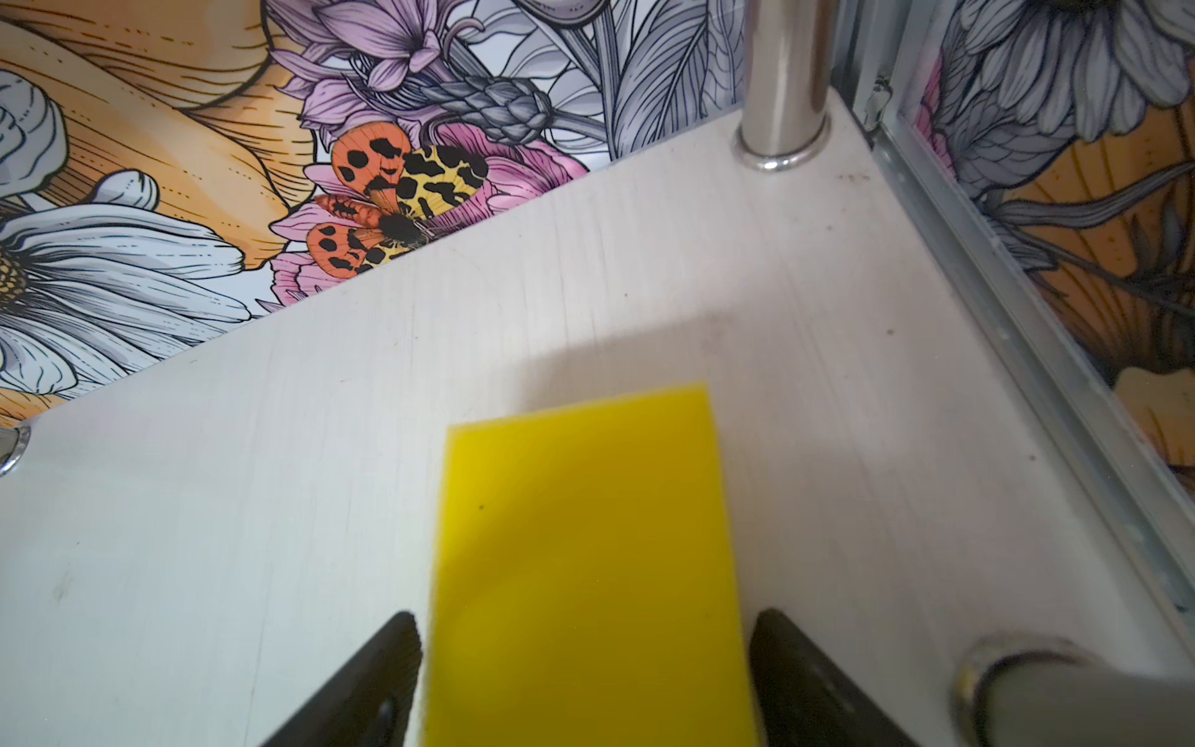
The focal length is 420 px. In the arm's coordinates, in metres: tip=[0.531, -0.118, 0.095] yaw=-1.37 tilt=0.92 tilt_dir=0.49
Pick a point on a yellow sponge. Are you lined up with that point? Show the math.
Yellow sponge: at (581, 531)
Spot straight below the gripper: (589, 629)
Gap right in the image ≈ 0.001 m
Gap up in the image ≈ 0.019 m
Image right, in the arm's axes = (cos(yaw), sin(yaw)) = (cos(-1.37), sin(-1.37)) = (0.199, -0.980)
Image up, in the arm's axes = (-sin(yaw), cos(yaw)) = (0.980, 0.199)
Move = gap right * image right + gap up * image up = 0.001 * (0.199, -0.980) + 0.019 * (0.980, 0.199) = (0.019, 0.003) m
New position = tip + move = (0.531, -0.118) + (0.019, 0.003) = (0.550, -0.115) m
Length of the move = sqrt(0.019^2 + 0.003^2) = 0.019 m
Lined up (within 0.02 m)? 0.019 < 0.02, so yes
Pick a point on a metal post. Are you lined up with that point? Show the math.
Metal post: at (783, 84)
Spot straight below the gripper: (589, 629)
Gap right in the image ≈ 0.063 m
Gap up in the image ≈ 0.142 m
Image right, in the arm's axes = (cos(yaw), sin(yaw)) = (cos(-1.37), sin(-1.37)) = (0.199, -0.980)
Image up, in the arm's axes = (-sin(yaw), cos(yaw)) = (0.980, 0.199)
Move = gap right * image right + gap up * image up = 0.063 * (0.199, -0.980) + 0.142 * (0.980, 0.199) = (0.152, -0.033) m
New position = tip + move = (0.531, -0.118) + (0.152, -0.033) = (0.683, -0.151) m
Length of the move = sqrt(0.152^2 + (-0.033)^2) = 0.156 m
Lined up (within 0.02 m)? 0.156 >= 0.02, so no
